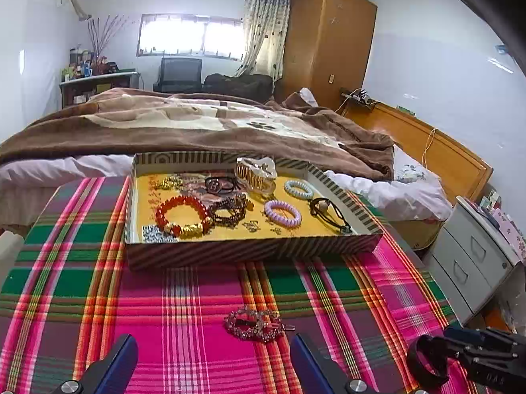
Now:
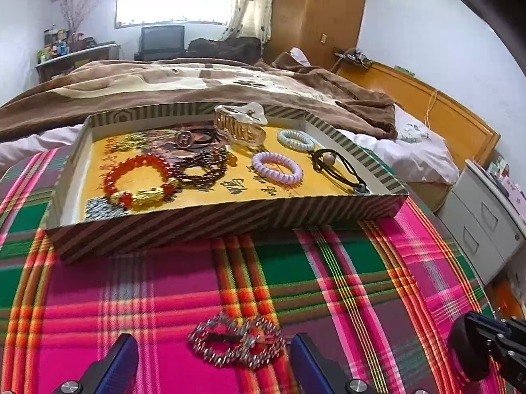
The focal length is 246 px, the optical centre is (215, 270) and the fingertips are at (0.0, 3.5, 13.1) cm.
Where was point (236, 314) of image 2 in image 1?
[253, 309]
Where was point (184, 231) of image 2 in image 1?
[219, 256]
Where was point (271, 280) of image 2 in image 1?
[276, 291]
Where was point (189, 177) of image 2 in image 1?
[220, 217]
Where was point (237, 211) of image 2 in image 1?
[254, 245]
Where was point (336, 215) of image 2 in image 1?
[323, 249]
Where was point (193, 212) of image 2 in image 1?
[224, 244]
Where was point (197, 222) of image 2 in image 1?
[227, 251]
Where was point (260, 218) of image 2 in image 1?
[269, 250]
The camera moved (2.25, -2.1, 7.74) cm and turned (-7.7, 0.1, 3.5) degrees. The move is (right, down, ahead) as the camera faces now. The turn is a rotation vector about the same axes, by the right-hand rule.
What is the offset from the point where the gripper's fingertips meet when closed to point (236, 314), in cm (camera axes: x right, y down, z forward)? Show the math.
In image 1: (253, 309)
Lens distortion: small
With the camera's turn undone = (253, 309) rotated by (7.7, -0.1, -3.5) degrees = (253, 273)
Shift in y = 273 − 314 = -41 px
Pixels from centre = 273 − 270 = 3 px
Depth = (focal length × move down − pixels from centre × move ahead) / shift = (246 × (-2.1) − 3 × 7.74) / (-41) = (-516.6 − 23.22) / (-41) = -539.82 / (-41) = 13.2 cm
Right of the camera = (x − centre x) × depth / focal length = (236 − 215) × 13.2 / 246 = 1.1 cm
Down from the camera = (y − centre y) × depth / focal length = (314 − 270) × 13.2 / 246 = 2.4 cm
Offset = (right, down, depth) − fingertips = (1.1, 2.4, 13.2) − (0.0, 3.5, 13.1) = (1.1, -1.1, 0.1) cm
If I closed now, would that point be between the fingertips? maybe
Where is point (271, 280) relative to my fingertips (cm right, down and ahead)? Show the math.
In image 1: (276, 291)
Lens distortion: small
With the camera's turn undone = (276, 291) rotated by (7.7, -0.1, -3.5) degrees = (276, 254)
Shift in y = 254 − 280 = -26 px
Pixels from centre = 254 − 270 = -16 px
Depth = (focal length × move down − pixels from centre × move ahead) / shift = (246 × (-2.1) − (-16) × 7.74) / (-26) = (-516.6 − (-123.84)) / (-26) = -392.76 / (-26) = 15.1 cm
Right of the camera = (x − centre x) × depth / focal length = (271 − 215) × 15.1 / 246 = 3.4 cm
Down from the camera = (y − centre y) × depth / focal length = (280 − 270) × 15.1 / 246 = 0.6 cm
Offset = (right, down, depth) − fingertips = (3.4, 0.6, 15.1) − (0.0, 3.5, 13.1) = (3.4, -2.9, 2.0) cm
If I closed now, would that point be between the fingertips? no
